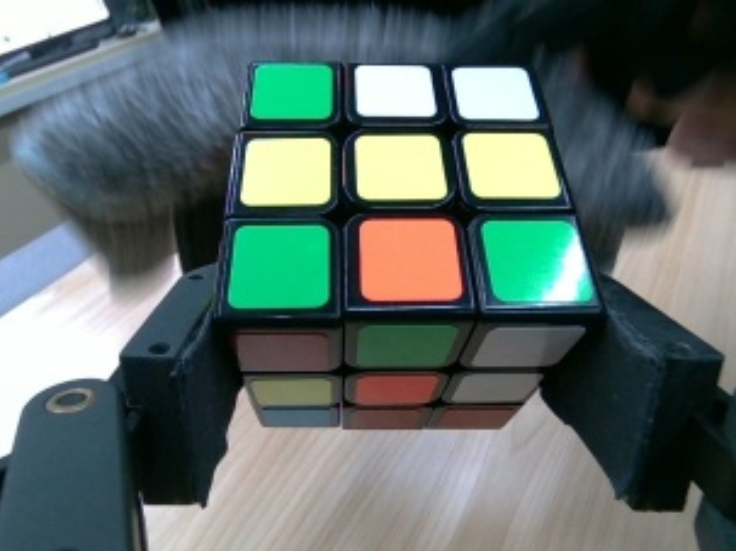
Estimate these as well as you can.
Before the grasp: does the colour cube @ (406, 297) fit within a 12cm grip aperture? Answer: Yes
